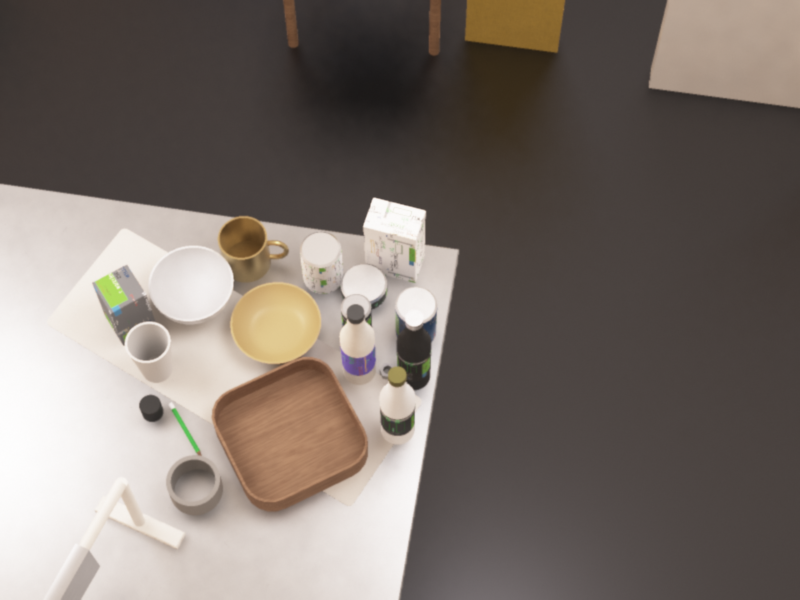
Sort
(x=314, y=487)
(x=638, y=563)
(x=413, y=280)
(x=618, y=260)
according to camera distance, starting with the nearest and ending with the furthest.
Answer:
(x=314, y=487) < (x=413, y=280) < (x=638, y=563) < (x=618, y=260)

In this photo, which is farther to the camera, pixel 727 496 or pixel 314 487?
pixel 727 496

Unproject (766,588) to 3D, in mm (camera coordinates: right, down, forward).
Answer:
(822, 647, 3416)

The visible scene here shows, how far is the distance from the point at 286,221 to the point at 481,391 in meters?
0.67

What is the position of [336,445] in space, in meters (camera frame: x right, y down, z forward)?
(-0.111, 0.254, 2.662)

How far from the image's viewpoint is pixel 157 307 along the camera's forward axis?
2.72 m

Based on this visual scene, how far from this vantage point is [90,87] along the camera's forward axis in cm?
404.5

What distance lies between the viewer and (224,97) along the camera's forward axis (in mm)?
4028

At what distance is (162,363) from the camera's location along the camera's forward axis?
2.65 m

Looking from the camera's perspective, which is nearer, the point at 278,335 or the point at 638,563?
the point at 278,335

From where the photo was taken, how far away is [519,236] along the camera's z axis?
3832mm

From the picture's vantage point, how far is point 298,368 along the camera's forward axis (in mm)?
2716

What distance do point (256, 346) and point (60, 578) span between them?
59.1cm

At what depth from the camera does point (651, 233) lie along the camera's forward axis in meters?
3.83

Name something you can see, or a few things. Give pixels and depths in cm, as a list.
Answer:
- bottle (415,351): 258.1 cm
- pen (185,429): 267.4 cm

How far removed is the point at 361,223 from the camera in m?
3.85

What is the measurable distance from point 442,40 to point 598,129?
19.51 inches

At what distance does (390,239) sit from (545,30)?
1501 millimetres
